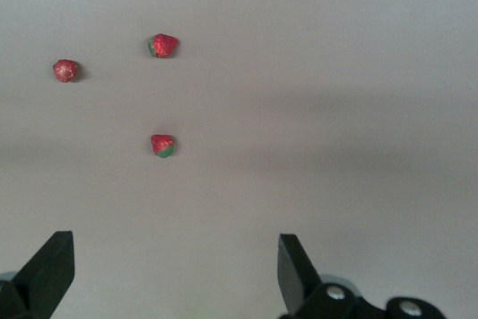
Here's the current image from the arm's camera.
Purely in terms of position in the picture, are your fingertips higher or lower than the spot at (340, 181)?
Lower
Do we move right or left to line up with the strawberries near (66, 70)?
Left
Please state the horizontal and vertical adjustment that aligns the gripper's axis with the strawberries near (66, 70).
Left by 173 mm; up by 82 mm
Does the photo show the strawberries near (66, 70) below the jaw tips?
No
